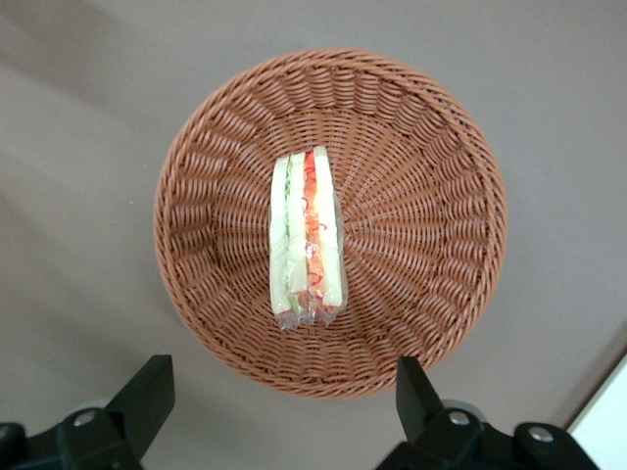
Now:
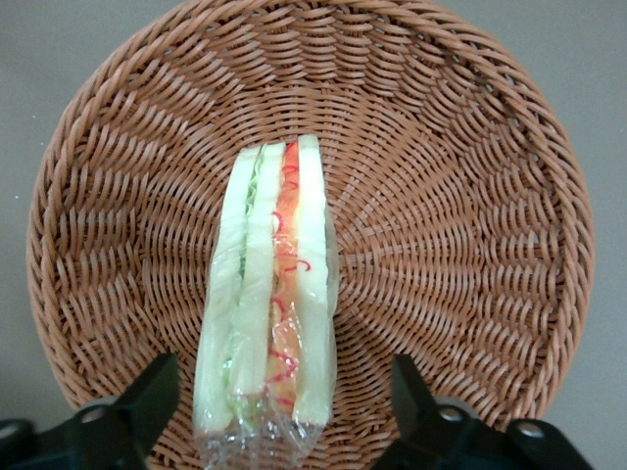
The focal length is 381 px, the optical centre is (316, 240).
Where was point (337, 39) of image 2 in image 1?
[333, 84]
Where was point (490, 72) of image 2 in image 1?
[429, 100]
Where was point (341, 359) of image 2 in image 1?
[353, 292]
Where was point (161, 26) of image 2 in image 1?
[224, 90]
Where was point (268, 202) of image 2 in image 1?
[298, 191]
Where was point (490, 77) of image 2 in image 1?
[429, 102]
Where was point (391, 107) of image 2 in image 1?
[373, 120]
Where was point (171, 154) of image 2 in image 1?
[231, 165]
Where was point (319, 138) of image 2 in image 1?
[327, 147]
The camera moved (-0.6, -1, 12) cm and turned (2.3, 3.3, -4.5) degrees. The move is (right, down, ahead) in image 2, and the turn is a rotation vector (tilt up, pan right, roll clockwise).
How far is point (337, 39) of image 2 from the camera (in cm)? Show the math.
Same point in image 1: (333, 84)
Lens distortion: small
Without the rotation = (333, 84) rotated by (-2.3, -3.3, 4.5) degrees = (322, 103)
Disparity in y = 103 - 39 = 64 px
Pixels from centre = 103 - 240 = -137 px
Depth = (focal length * move down - pixels from centre * move ahead) / disparity = (381 * (-1) - (-137) * 12) / 64 = (-381 - (-1644)) / 64 = 1263 / 64 = 19.7 cm
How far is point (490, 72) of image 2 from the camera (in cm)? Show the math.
Same point in image 1: (429, 100)
Lens distortion: small
Without the rotation = (429, 100) rotated by (-2.3, -3.3, 4.5) degrees = (414, 127)
Disparity in x = 414 - 490 = -76 px
Pixels from centre = 414 - 316 = 98 px
Depth = (focal length * move right - pixels from centre * move ahead) / disparity = (381 * (-0.6) - 98 * 12) / (-76) = (-228.6 - 1176) / (-76) = -1404.6 / (-76) = 18.5 cm
